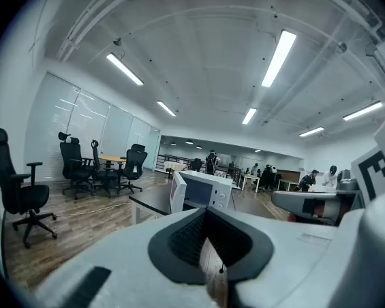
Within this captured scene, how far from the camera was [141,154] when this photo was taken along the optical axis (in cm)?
240.1

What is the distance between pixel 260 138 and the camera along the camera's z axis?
179.23 inches

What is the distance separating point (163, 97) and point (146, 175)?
3.525 meters

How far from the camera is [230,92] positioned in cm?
324.5

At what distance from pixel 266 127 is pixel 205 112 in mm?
3287

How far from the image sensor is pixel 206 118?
5.282 metres

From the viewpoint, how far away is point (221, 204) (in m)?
0.618

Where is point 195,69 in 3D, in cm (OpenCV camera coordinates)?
(3.2, -251.0, 261.1)

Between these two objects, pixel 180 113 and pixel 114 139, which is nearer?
pixel 114 139

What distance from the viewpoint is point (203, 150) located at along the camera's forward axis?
244.24 inches

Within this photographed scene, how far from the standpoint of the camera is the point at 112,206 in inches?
63.36

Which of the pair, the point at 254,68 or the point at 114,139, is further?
the point at 114,139

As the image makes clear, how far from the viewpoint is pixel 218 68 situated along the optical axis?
2.367 metres

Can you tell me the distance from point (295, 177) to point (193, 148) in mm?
6428

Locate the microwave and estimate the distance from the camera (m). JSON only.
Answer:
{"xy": [210, 191], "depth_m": 0.704}

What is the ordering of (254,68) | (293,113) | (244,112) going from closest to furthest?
(254,68)
(293,113)
(244,112)

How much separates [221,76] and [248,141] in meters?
3.329

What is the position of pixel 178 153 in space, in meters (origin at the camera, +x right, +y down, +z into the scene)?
(-0.913, -0.025, 6.559)
